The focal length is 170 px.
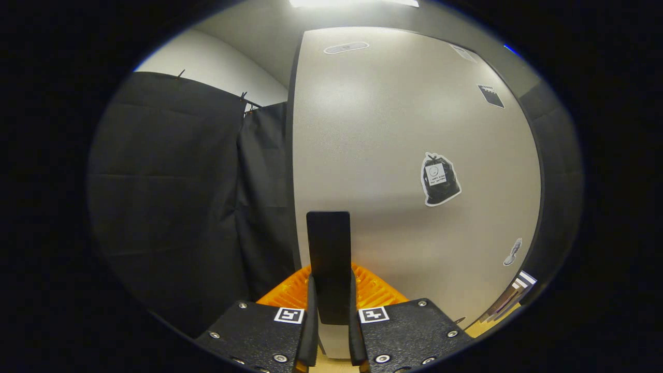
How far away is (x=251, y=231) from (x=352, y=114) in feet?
3.197

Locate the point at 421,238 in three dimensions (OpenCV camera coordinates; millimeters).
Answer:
(78, 47, 136)

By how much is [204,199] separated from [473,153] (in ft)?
3.513

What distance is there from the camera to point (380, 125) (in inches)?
5.60

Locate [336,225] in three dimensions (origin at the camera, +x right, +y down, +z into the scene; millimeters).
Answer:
(1, 25, 117)

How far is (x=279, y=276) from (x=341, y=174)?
972 millimetres

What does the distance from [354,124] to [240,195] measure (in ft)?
3.261

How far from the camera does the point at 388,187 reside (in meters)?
0.142

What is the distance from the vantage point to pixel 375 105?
142 mm

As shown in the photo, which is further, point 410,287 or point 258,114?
point 258,114

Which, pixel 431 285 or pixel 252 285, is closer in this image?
pixel 431 285

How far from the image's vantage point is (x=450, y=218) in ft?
0.429

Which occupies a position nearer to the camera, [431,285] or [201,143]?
[431,285]

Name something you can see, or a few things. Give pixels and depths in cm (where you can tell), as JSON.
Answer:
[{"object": "pale cabinet door", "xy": [393, 129], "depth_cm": 14.0}, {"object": "flat black handle", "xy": [328, 259], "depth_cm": 11.6}, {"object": "smaller dark sticker", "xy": [490, 96]}, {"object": "black bag", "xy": [441, 178], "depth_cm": 13.2}]

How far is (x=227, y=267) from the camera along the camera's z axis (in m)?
0.757

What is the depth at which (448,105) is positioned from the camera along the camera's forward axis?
0.126m

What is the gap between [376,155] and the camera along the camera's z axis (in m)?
0.143

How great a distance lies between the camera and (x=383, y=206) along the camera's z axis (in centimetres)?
14.3
